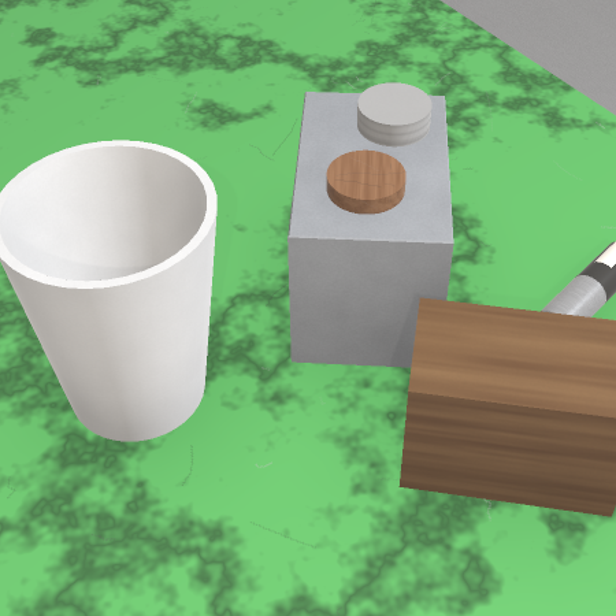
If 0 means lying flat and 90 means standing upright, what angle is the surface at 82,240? 83 degrees.
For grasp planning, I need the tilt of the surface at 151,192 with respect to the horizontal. 83 degrees.
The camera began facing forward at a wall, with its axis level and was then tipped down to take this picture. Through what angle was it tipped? 46 degrees.
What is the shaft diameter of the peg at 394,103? 2.6 cm.
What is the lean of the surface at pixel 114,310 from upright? 7 degrees.
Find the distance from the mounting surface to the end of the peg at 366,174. 0.6 cm.
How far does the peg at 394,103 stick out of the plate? 0.9 cm.
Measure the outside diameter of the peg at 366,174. 2.6 cm.
